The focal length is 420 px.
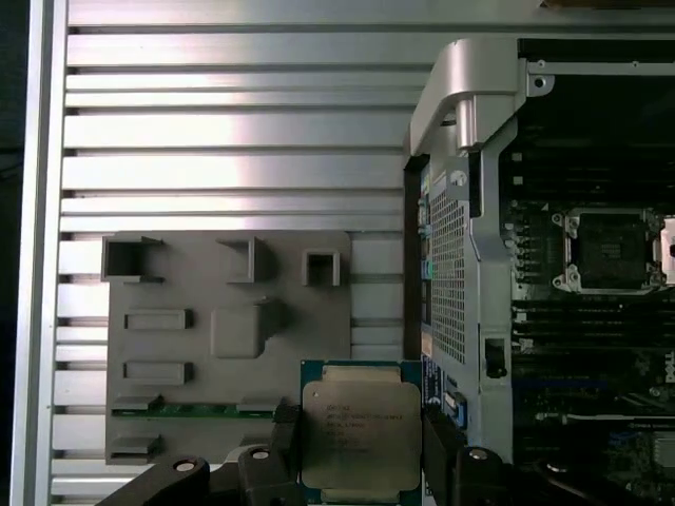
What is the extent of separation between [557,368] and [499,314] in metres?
0.193

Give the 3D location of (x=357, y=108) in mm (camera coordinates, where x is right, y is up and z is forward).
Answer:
(20, 141, 393)

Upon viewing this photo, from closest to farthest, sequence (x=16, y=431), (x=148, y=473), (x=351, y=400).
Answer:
1. (x=148, y=473)
2. (x=351, y=400)
3. (x=16, y=431)

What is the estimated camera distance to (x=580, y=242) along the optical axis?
36.0 centimetres

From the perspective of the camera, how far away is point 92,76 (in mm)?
397

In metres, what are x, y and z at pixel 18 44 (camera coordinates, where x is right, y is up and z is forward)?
(-0.994, 0.667, 1.300)

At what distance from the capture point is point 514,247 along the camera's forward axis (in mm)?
362

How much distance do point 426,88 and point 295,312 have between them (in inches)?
8.38

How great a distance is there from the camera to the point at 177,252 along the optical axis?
0.380m

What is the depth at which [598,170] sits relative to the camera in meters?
0.364

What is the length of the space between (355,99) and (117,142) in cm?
22.9

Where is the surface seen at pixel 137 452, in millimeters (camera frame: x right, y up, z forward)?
(-165, -163, 346)

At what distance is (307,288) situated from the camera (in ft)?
1.236

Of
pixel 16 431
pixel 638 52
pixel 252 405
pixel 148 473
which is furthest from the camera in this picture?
pixel 16 431

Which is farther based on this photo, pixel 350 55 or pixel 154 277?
pixel 350 55

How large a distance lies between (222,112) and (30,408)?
12.84 inches

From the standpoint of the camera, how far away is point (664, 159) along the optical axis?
362 millimetres

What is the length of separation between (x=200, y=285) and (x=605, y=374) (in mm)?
363

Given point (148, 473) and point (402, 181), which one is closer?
point (148, 473)

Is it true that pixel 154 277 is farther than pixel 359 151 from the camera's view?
No

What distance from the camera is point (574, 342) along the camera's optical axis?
1.172 ft

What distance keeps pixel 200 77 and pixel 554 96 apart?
0.307 meters

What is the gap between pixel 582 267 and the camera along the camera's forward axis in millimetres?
359
